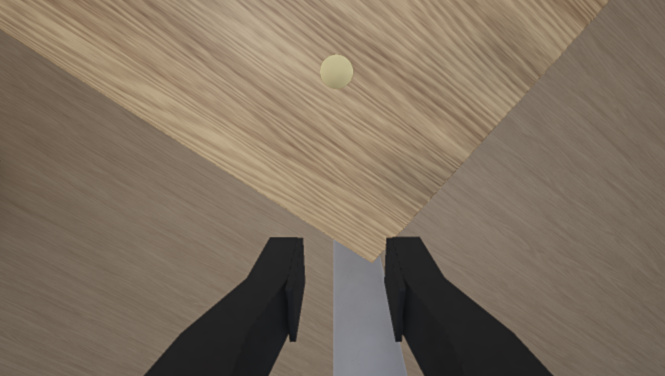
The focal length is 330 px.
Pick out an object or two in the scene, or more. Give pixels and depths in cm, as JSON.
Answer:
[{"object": "coin", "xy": [336, 71], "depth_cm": 24.8}]

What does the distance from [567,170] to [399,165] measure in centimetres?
88.7

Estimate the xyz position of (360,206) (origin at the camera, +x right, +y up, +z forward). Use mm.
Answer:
(25, -15, 295)

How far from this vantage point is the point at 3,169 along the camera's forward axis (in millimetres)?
925

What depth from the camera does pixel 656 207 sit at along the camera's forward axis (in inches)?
38.17

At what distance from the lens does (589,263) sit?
3.435 ft

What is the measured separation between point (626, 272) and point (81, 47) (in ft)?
4.734

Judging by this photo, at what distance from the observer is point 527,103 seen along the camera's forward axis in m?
0.850

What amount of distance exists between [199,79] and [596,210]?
1.152 meters

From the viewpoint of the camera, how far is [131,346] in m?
1.178

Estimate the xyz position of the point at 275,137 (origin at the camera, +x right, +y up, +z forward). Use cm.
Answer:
(-4.7, 4.2, 27.0)

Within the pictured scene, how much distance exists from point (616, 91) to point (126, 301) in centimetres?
155.6

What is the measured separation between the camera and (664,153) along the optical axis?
904mm

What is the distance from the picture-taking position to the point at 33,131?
0.883 meters

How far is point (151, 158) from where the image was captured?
2.991 ft
